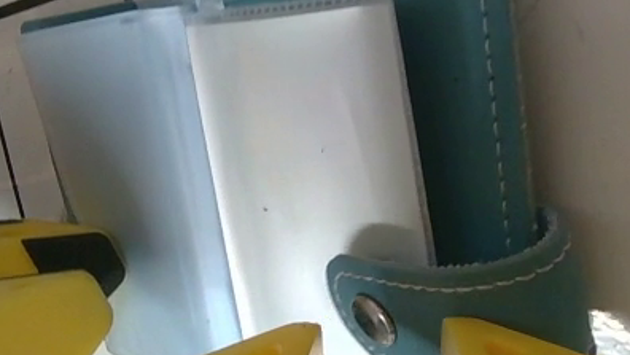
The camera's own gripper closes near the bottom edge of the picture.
> What is the depth value of the metal snap at (371, 314)? Use centimetres. Roughly is fine. Number only.
10
